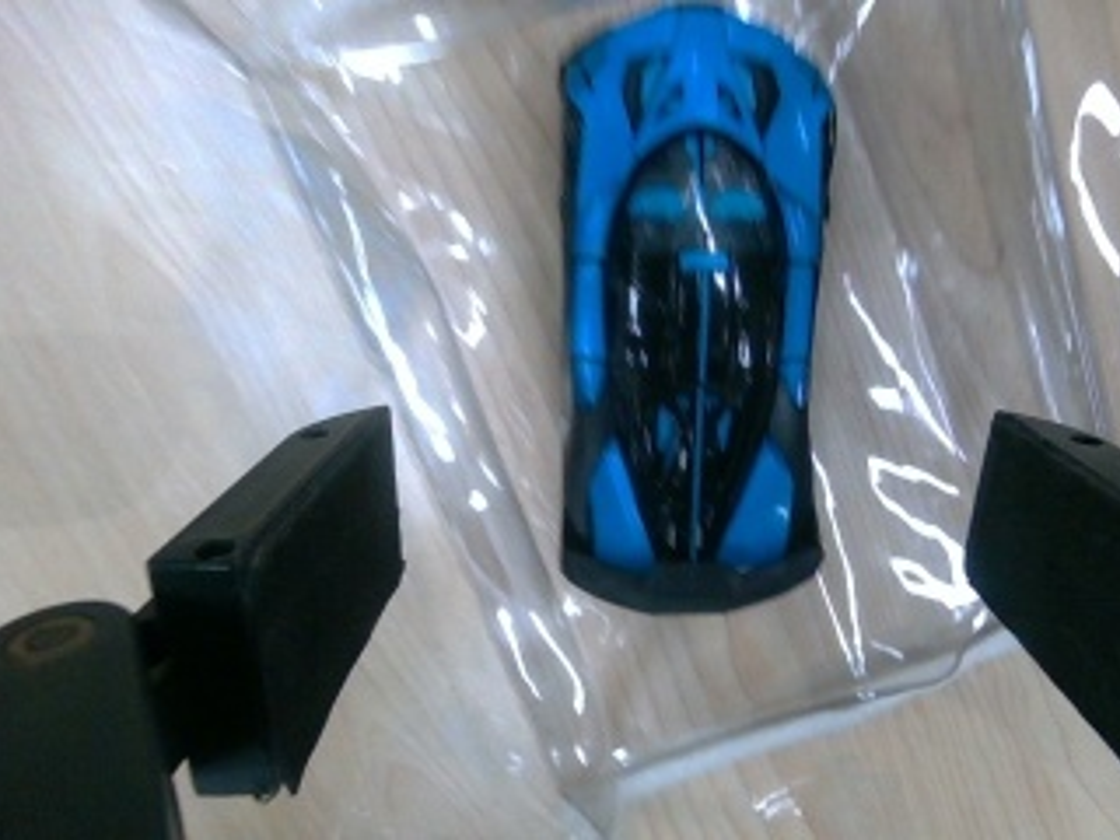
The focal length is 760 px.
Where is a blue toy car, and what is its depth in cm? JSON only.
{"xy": [698, 120], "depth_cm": 18.4}
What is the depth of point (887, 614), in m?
0.243
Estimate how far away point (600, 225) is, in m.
0.187
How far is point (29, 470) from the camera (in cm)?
20.9
